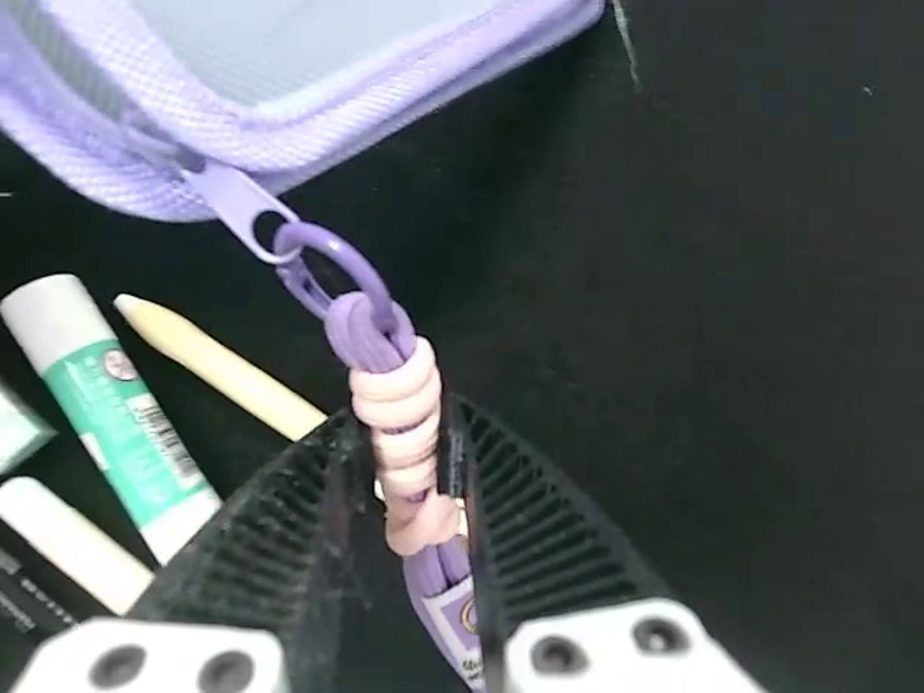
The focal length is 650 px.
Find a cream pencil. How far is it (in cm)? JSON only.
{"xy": [218, 368], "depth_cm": 18.7}
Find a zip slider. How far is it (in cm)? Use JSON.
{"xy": [230, 204], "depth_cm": 13.7}
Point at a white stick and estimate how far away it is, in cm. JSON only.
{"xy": [71, 542], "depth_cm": 17.3}
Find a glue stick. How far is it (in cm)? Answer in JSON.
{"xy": [110, 403], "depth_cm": 16.9}
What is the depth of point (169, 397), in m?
0.19
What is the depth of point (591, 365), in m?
0.22
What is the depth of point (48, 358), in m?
0.17
